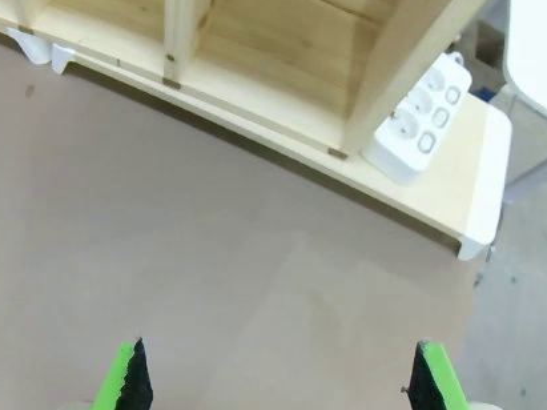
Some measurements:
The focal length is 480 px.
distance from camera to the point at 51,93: 20.6 inches
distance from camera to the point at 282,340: 19.3 inches
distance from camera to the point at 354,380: 19.4 inches
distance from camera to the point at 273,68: 20.3 inches
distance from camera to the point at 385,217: 22.2 inches
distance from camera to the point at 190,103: 19.7 inches
